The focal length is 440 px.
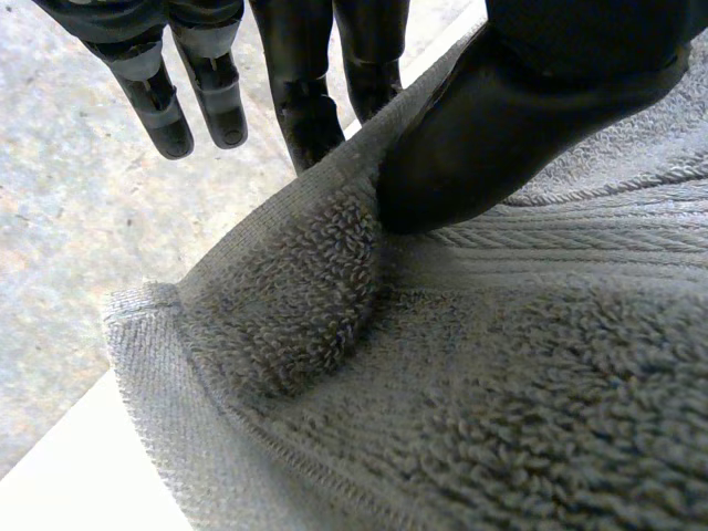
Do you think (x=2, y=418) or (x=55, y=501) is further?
(x=2, y=418)

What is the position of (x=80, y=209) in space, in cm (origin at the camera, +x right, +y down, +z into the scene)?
(-29.6, -6.4, 46.3)

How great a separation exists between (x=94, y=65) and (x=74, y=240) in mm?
191

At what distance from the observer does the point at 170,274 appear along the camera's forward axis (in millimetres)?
515

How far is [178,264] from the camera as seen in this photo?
0.520 metres

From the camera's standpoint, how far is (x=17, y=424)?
43.9 cm

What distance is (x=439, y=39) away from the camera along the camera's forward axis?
72.4 cm

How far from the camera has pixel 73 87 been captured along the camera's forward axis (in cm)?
45.6

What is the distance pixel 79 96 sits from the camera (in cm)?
45.9

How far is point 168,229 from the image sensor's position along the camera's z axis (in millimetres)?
513

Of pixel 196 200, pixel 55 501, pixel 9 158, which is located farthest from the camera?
pixel 196 200

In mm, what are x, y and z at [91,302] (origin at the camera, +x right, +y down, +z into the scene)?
(-289, 37, 472)

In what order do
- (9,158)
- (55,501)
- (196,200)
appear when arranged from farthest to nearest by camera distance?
(196,200) → (9,158) → (55,501)

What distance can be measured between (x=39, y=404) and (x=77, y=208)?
0.686ft

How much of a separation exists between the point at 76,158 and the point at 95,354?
0.213m

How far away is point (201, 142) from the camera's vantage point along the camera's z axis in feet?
1.739

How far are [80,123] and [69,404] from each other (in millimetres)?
302

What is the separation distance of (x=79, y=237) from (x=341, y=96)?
15.61 inches

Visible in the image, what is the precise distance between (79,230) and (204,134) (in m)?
0.180

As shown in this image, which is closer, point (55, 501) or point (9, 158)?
point (55, 501)

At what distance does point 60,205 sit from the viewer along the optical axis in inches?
17.84

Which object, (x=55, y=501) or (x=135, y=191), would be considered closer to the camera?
(x=55, y=501)

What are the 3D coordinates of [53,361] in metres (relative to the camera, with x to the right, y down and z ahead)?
(-0.318, 0.097, 0.454)
